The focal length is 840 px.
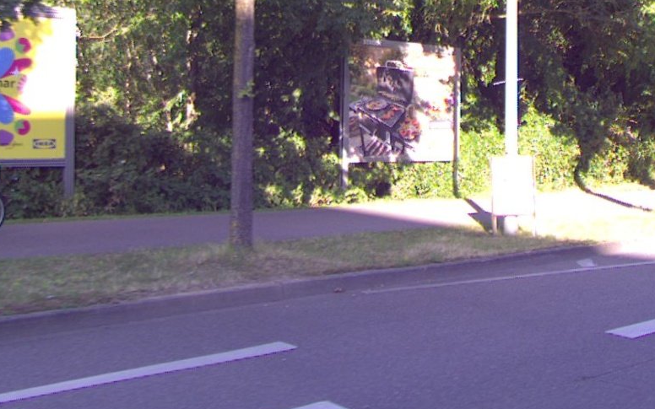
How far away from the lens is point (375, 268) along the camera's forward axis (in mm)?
9121

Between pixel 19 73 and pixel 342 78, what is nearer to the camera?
pixel 19 73

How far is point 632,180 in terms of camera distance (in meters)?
24.4

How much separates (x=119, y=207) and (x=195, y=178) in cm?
183

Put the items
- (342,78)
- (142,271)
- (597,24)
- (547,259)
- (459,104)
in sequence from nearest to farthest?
(142,271)
(547,259)
(342,78)
(597,24)
(459,104)

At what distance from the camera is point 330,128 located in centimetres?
2305

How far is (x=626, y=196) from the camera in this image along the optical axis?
1987 centimetres

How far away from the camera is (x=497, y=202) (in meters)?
12.9

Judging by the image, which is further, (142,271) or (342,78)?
(342,78)

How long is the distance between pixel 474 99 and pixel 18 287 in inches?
738

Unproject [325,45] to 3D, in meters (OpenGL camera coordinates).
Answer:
(-0.03, 3.32, -17.97)

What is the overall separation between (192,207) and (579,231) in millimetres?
7153

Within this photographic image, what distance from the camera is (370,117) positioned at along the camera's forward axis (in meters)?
19.8

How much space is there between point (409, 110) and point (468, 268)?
432 inches

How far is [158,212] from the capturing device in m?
14.1

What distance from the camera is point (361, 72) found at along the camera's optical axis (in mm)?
19503

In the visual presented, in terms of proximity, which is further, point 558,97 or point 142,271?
point 558,97

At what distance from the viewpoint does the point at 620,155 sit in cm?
2539

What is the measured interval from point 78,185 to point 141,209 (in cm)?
131

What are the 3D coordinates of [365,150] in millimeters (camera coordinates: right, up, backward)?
(916, 1229, -19756)

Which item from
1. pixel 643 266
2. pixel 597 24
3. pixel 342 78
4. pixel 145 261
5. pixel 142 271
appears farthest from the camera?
pixel 597 24

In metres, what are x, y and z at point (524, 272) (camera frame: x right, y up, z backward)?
(2.28, -0.75, -9.72)

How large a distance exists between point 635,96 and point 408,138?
1250 cm
